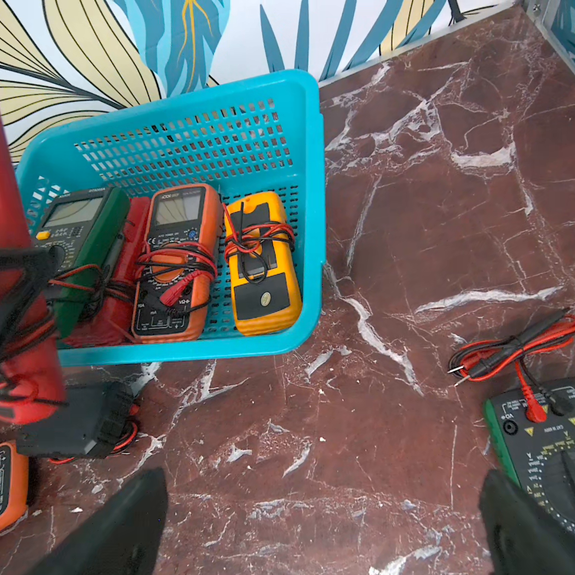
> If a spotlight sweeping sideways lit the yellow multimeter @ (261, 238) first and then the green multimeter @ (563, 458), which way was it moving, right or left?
right
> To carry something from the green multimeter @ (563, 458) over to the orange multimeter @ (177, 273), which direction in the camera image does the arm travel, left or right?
left
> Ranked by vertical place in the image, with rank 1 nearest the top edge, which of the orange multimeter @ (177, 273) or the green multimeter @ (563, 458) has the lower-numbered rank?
the orange multimeter
